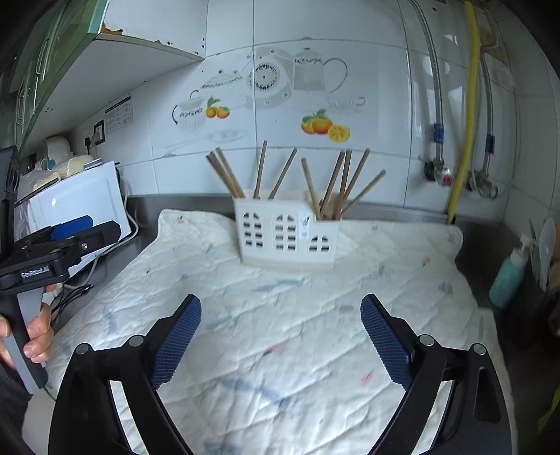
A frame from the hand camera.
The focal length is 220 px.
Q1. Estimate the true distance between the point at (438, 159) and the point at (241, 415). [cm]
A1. roughly 51.6 cm

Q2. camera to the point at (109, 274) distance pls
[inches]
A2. roughly 16.7 in

